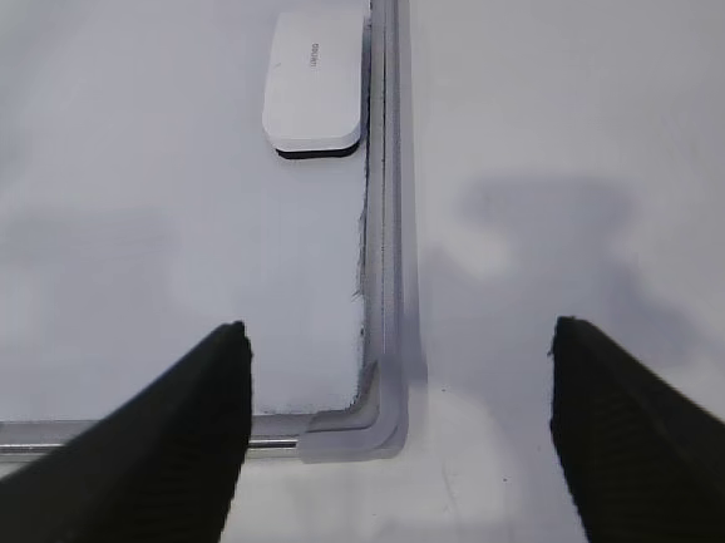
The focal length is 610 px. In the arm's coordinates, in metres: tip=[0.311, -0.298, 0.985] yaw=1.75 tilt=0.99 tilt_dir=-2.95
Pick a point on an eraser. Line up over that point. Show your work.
Eraser: at (316, 80)
Spot straight below the gripper: (402, 512)
Offset right in the image ≈ -0.052 m
Offset up in the image ≈ 0.256 m
Image right, in the arm's axes = (cos(yaw), sin(yaw)) = (cos(1.75), sin(1.75)) = (-0.178, 0.984)
Image up, in the arm's axes = (-sin(yaw), cos(yaw)) = (-0.984, -0.178)
Move = offset right · image right + offset up · image up = -0.052 · (-0.178, 0.984) + 0.256 · (-0.984, -0.178) = (-0.243, -0.097) m
Target = tip + move = (0.311, -0.298) + (-0.243, -0.097) = (0.068, -0.395) m
Length of the move = √((-0.243)² + (-0.097)²) = 0.262 m
Already lined up (within 0.02 m)? 0.262 ≥ 0.02, so no
